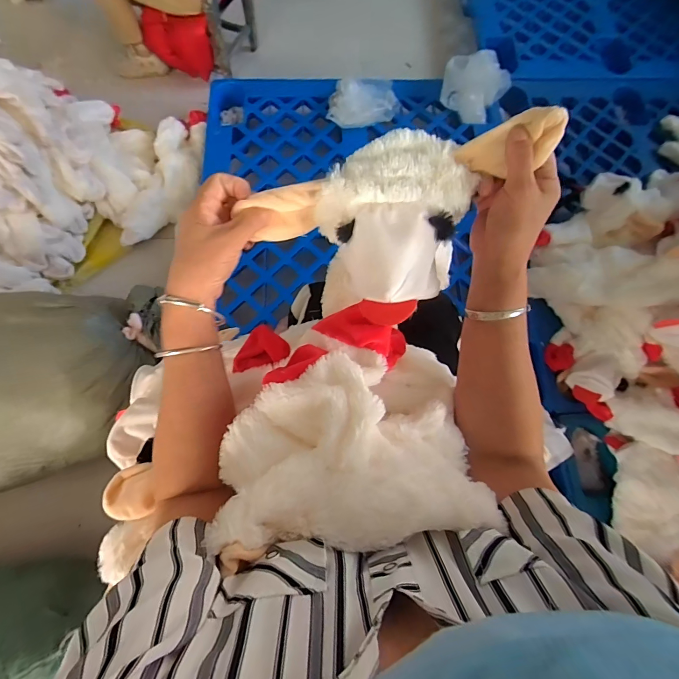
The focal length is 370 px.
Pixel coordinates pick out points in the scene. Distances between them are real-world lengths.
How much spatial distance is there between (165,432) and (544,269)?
1.069 meters

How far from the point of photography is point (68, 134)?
119.2 centimetres

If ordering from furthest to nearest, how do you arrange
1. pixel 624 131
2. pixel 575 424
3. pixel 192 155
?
pixel 624 131 > pixel 192 155 > pixel 575 424

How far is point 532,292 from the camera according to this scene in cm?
112.3

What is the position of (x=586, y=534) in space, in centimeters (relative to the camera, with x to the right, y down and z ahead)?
(18.9, 14.9, 28.7)

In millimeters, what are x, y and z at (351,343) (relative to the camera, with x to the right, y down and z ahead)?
(13, 4, 412)

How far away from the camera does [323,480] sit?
0.305 metres

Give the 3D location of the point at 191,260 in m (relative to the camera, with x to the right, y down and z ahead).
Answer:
(-0.138, -0.074, 0.349)

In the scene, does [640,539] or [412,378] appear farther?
[640,539]

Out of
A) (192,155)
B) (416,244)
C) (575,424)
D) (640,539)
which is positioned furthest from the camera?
(192,155)

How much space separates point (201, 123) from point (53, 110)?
0.444 m

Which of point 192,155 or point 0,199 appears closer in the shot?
point 0,199

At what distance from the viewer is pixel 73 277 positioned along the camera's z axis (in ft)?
3.963

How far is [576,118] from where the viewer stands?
158.4cm

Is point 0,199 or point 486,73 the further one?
point 486,73

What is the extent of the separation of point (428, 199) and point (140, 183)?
4.002ft

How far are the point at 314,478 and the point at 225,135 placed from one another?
133.9cm

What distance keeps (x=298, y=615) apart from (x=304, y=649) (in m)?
0.024

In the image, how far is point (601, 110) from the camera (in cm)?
156.1

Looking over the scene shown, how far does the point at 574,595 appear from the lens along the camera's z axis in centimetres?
23.7

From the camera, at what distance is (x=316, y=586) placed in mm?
263

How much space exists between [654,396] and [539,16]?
185.9 centimetres

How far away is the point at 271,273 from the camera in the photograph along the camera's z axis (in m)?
1.102
